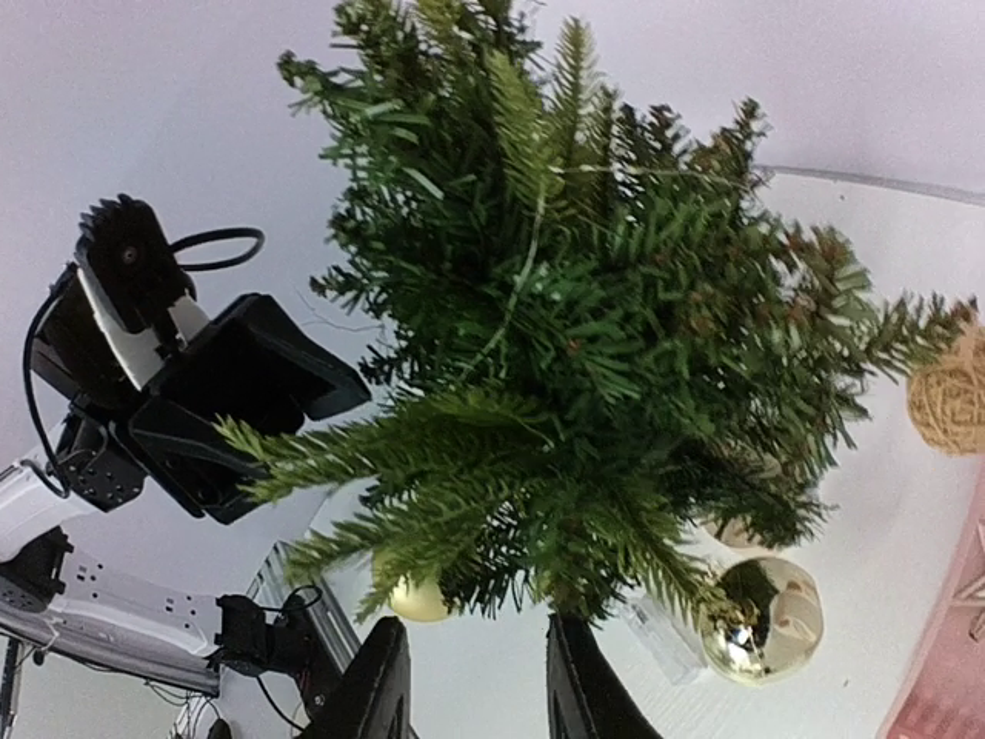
| fingertip-to-gold ball at (757,647) distance | 0.14m |
